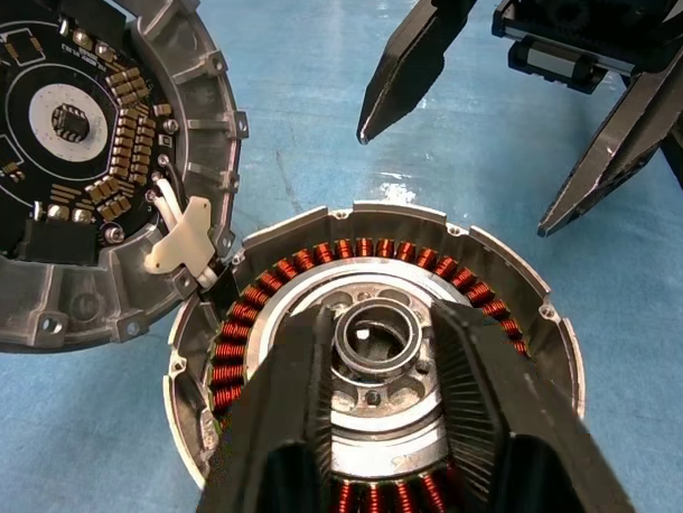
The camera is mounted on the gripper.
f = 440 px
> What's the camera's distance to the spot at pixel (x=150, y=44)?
About 10.1 cm.
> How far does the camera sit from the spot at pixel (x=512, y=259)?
Maybe 11.2 cm.
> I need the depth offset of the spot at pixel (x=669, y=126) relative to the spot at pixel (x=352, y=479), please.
The spot at pixel (x=669, y=126) sits 3.0 cm further back.
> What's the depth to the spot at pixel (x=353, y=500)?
The camera is 8.0 cm from the spot at pixel (x=353, y=500).
